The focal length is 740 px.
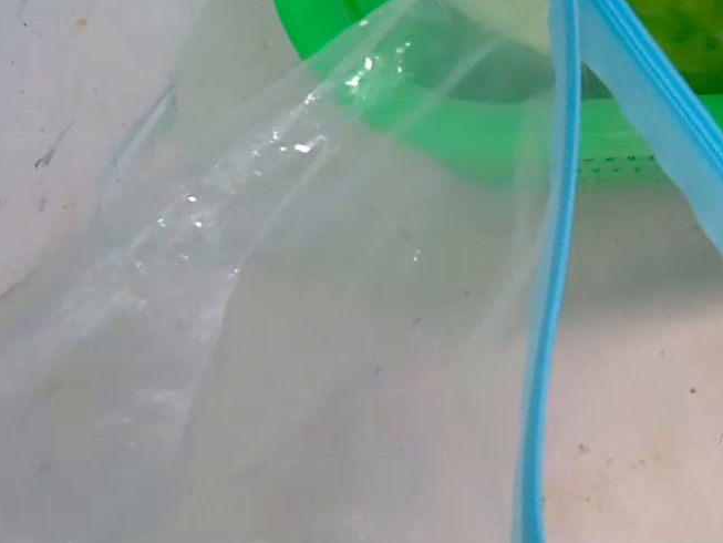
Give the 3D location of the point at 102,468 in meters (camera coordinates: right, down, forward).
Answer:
(-0.082, 0.063, 0.285)

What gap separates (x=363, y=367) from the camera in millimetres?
279

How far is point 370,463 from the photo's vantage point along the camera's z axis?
0.267m

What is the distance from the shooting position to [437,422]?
0.875 feet

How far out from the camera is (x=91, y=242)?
1.031ft

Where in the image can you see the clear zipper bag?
[71, 494]

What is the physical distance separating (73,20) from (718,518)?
1.034 feet

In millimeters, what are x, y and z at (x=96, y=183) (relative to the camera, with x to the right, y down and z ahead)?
(-94, -31, 323)

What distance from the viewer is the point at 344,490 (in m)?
0.266

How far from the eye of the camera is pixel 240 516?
0.270 m

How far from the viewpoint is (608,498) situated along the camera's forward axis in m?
0.246

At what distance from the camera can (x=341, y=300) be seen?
28.9cm
